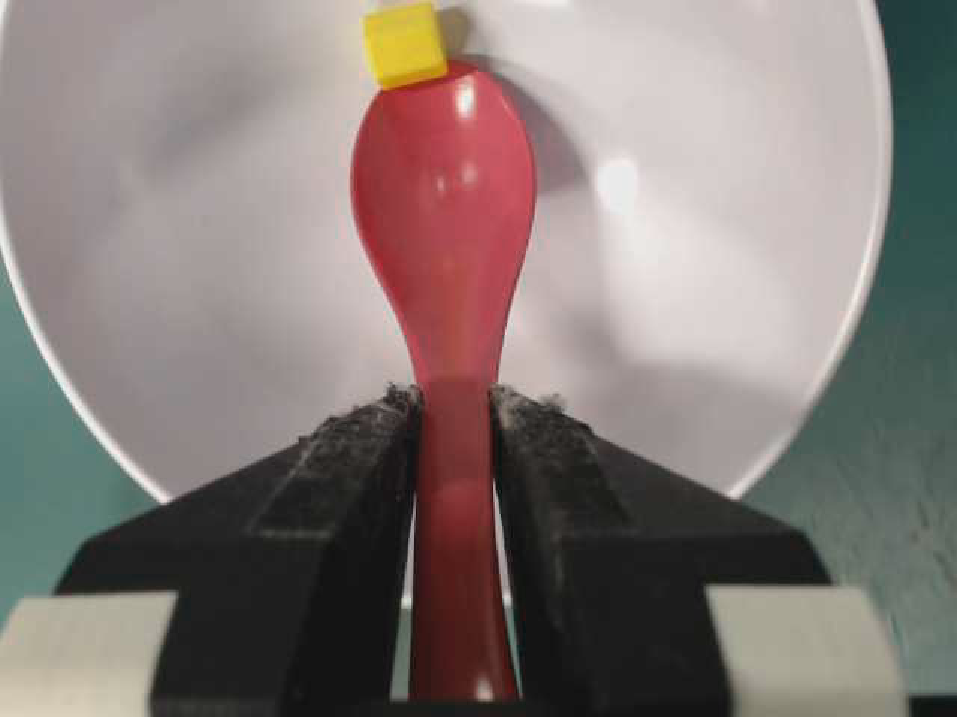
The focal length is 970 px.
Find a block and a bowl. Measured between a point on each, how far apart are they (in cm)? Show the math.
Block: at (405, 42), depth: about 18.4 cm
Bowl: at (718, 224), depth: about 18.4 cm
Gap across the image: about 6.8 cm
Depth gap = 18.4 - 18.4 = 0.0 cm
Total distance = sqrt(gap across the image^2 + depth gap^2) = sqrt(6.8^2 + 0.0^2) = 6.8 cm
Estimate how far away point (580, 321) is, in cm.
20.6
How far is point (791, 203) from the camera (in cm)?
16.7
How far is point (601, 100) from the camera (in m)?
0.197
